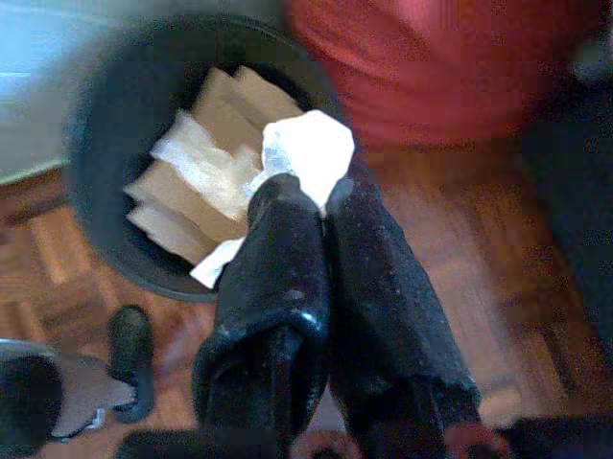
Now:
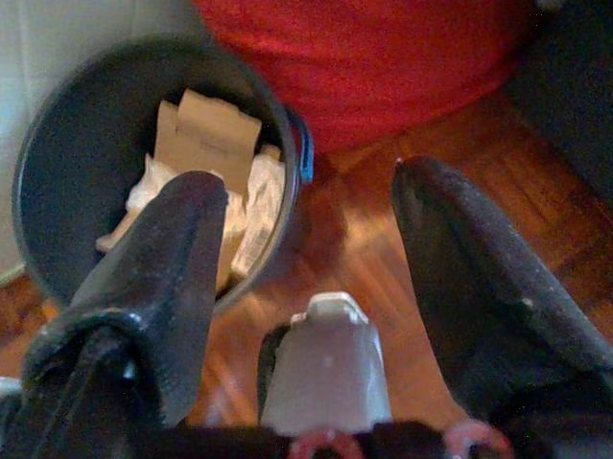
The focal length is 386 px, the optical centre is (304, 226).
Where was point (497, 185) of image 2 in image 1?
[481, 215]
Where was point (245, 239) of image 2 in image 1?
hidden
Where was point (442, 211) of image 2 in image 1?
on the gripper
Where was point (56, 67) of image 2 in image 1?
out of view
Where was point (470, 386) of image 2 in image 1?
on the gripper
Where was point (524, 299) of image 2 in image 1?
on the gripper
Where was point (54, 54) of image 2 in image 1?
out of view
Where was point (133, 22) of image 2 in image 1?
out of view
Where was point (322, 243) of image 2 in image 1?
hidden
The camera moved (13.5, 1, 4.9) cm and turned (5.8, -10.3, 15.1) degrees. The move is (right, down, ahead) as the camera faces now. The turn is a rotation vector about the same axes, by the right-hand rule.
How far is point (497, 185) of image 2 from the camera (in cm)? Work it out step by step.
Same point in image 1: (481, 215)
Lens distortion: small
Corrected for the turn = (481, 215) rotated by (-5.8, 10.3, -15.1) degrees = (567, 194)
Disparity in x = 567 - 497 = 70 px
Pixels from centre = 567 - 304 = 263 px
Depth = (focal length × move right - pixels from centre × move ahead) / disparity = (386 × 13.5 - 263 × 4.9) / 70 = (5211 - 1288.7) / 70 = 3922.3 / 70 = 56.0 cm
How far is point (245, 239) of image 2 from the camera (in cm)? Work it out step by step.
Same point in image 1: hidden, so can't triangulate
Depth ≈ 44.5 cm
